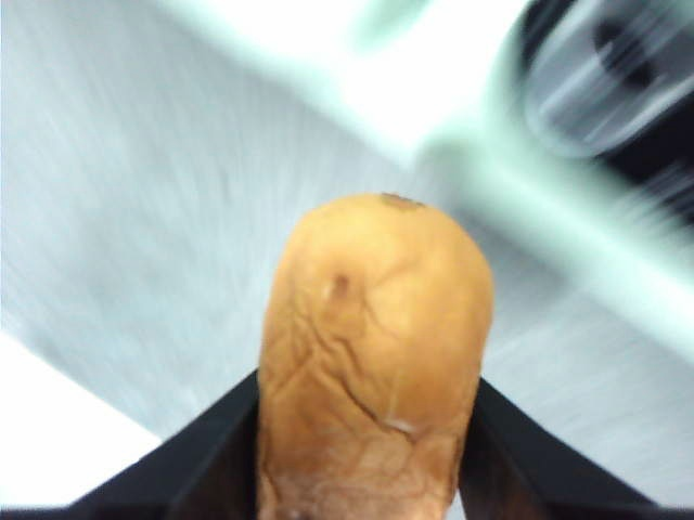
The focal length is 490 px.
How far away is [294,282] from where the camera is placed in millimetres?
92

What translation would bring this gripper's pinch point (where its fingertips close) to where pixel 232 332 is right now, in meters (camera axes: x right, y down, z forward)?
(-0.063, 0.007, 0.123)

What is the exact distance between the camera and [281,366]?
0.301 ft

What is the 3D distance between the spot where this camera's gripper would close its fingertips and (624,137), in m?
0.096

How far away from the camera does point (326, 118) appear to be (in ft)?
0.678

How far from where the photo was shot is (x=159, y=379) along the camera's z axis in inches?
10.37

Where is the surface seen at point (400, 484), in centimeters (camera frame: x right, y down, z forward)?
(0.8, 4.1, 9.0)

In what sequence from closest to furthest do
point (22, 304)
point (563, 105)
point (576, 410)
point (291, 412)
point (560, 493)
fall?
1. point (560, 493)
2. point (291, 412)
3. point (563, 105)
4. point (576, 410)
5. point (22, 304)

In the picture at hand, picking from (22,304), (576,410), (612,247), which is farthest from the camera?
(22,304)

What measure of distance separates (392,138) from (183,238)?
0.370ft

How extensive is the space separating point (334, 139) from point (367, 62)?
33 millimetres

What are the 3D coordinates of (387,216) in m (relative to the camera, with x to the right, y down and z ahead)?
(0.006, -0.008, 0.093)

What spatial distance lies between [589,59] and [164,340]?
8.98 inches

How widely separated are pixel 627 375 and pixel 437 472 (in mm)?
155

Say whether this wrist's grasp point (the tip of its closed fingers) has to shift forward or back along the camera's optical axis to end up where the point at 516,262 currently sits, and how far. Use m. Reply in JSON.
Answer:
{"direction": "forward", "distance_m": 0.082}

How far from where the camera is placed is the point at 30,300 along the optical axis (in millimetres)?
270

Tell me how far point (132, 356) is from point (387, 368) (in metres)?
0.221

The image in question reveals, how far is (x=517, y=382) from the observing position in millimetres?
220

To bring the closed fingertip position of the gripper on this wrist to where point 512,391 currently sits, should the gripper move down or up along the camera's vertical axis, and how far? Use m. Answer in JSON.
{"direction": "down", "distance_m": 0.031}

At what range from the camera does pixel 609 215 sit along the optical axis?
0.191m

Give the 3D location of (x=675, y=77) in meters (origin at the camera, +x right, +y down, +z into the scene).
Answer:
(0.081, -0.046, 0.124)

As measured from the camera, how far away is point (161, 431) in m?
0.272

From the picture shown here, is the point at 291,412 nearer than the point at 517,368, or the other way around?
the point at 291,412

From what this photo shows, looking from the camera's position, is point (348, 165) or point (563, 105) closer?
point (563, 105)

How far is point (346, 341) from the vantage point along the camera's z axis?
0.285 feet

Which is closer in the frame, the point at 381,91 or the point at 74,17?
the point at 381,91

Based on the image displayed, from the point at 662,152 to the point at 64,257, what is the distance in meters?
0.268
